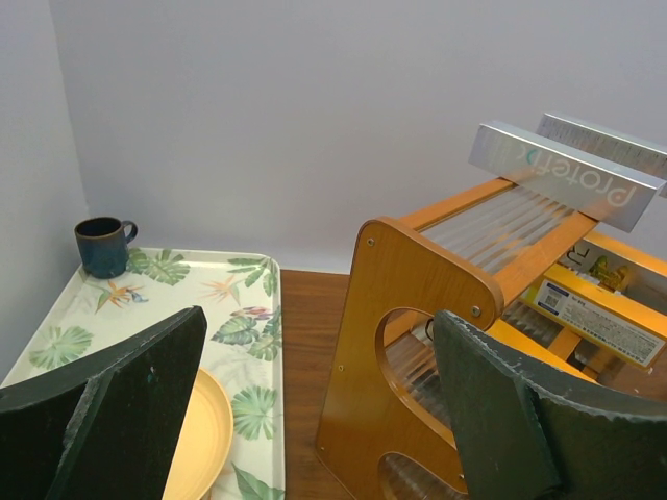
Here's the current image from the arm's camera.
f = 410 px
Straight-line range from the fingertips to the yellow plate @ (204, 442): 357 mm.
